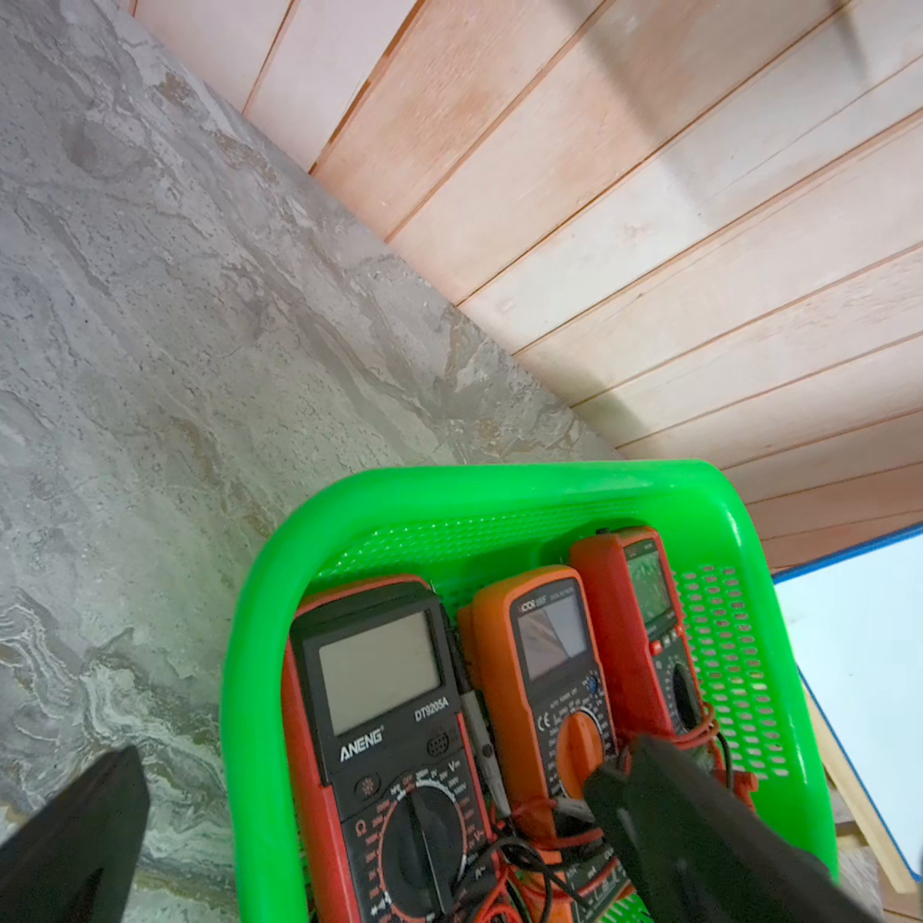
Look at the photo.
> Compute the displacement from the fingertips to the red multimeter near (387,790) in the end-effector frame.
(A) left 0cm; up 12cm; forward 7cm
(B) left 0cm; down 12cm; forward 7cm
B
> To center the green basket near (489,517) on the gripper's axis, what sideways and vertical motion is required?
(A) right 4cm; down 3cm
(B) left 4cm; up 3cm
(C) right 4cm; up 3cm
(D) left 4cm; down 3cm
A
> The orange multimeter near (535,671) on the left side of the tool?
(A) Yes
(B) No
B
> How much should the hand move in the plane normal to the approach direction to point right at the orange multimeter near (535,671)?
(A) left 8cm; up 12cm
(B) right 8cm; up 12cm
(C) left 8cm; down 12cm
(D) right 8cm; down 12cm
D
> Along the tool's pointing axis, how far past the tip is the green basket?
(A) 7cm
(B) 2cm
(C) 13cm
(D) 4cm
C
